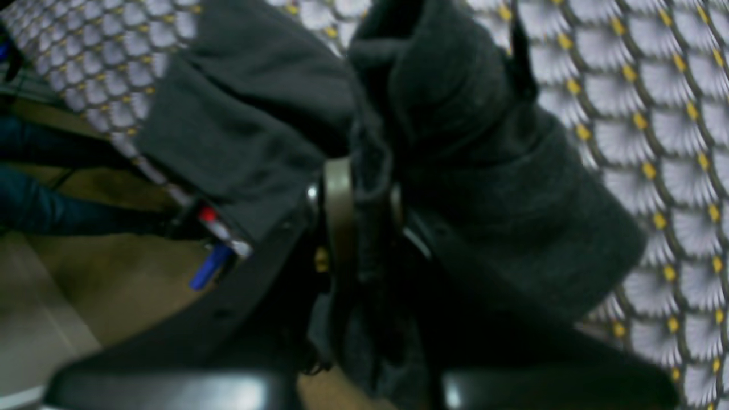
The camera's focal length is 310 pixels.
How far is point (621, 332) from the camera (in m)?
0.17
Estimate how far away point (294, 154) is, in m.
0.20
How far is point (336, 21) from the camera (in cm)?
21.8
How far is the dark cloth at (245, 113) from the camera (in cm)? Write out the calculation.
True size ≈ 13.9 cm
Opposite edges: (187, 184), (311, 34)
Apparent size = √((311 - 187)² + (184 - 34)²) = 195 px
Depth = focal length × true size / apparent size = 310 × 13.9 / 195 = 22.1 cm
